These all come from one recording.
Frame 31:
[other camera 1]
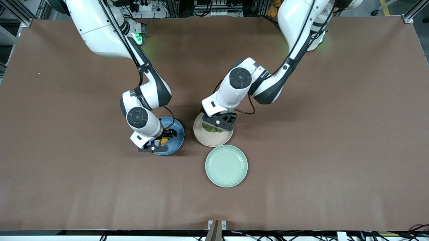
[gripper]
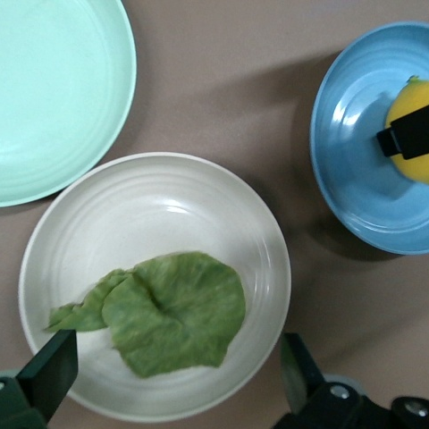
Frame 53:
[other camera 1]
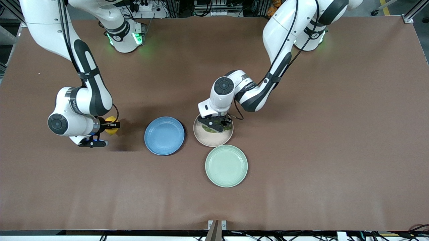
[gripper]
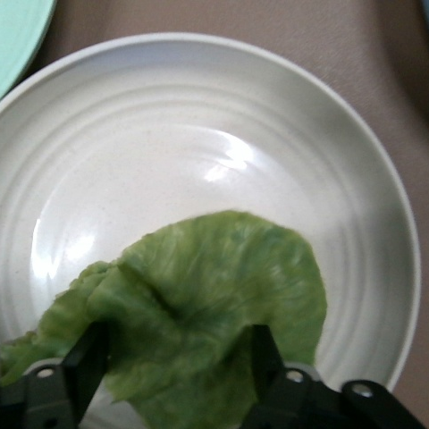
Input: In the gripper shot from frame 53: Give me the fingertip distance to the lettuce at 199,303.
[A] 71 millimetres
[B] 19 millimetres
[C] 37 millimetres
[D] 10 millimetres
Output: [C] 37 millimetres
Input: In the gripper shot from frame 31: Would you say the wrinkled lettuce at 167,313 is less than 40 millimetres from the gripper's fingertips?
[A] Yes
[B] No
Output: [B] No
